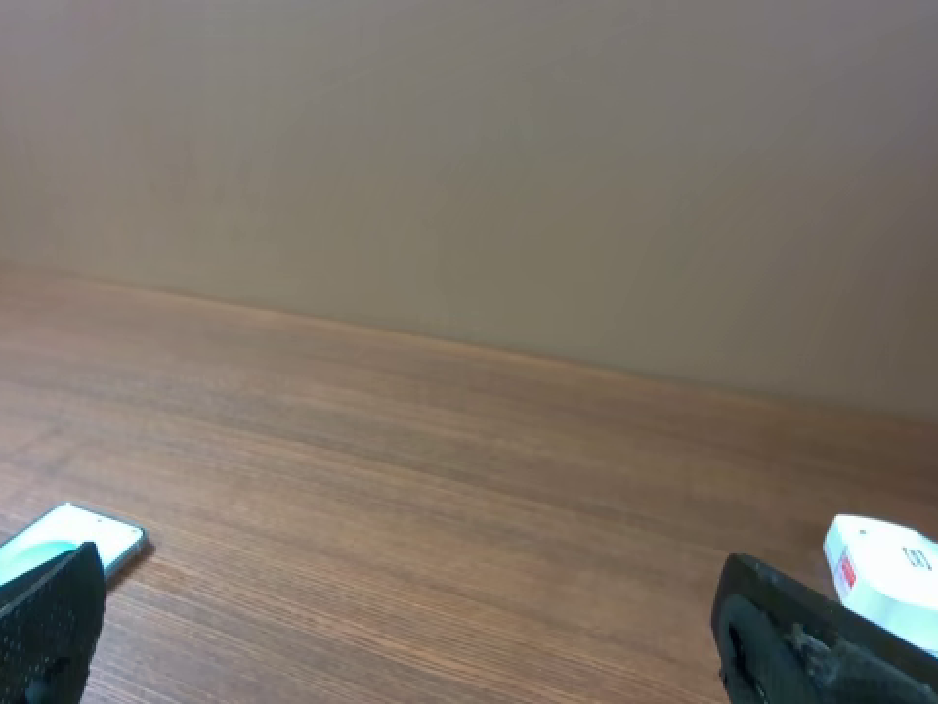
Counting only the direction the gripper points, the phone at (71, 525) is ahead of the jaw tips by 22.0 cm.
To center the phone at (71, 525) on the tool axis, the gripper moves 20.0 cm to the left and 17.5 cm down.
